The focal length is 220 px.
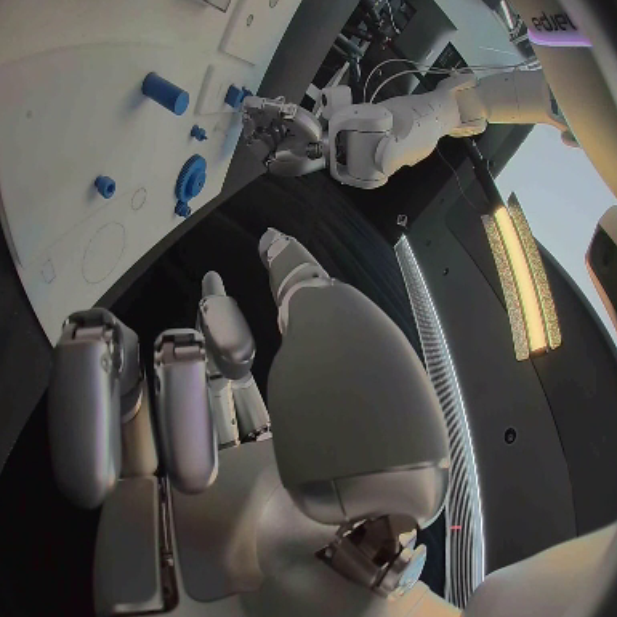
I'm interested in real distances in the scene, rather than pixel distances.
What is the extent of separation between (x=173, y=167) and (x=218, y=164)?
147 millimetres

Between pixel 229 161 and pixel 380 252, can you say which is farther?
pixel 380 252

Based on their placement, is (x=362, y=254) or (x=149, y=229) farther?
(x=362, y=254)

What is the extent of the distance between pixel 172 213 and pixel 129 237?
93 millimetres

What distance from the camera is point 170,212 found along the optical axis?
0.868ft

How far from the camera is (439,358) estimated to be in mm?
1885

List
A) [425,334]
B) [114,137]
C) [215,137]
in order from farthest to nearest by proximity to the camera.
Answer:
[425,334] → [215,137] → [114,137]

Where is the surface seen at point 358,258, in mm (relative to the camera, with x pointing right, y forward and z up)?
(451, 1917, 357)

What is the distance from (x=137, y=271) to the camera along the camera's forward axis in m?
0.259

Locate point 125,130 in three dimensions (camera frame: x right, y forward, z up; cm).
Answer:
(-13.9, 10.8, 11.7)

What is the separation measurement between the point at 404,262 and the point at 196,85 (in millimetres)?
3280

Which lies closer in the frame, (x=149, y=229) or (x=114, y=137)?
(x=114, y=137)

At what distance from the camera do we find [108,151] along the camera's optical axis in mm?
101

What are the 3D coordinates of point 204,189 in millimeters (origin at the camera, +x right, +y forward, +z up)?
(-186, 343, 178)

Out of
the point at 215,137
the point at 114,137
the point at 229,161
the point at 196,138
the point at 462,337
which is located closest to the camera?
the point at 114,137

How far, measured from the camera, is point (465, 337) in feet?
5.676

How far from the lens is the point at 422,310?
2.364 meters

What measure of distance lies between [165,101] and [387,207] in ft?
11.559

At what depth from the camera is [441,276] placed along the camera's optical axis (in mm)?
2302

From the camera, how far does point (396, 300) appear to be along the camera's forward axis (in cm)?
219.4

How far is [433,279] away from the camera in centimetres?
240.0

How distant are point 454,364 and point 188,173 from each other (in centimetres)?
216.9

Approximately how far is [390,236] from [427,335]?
1.647m
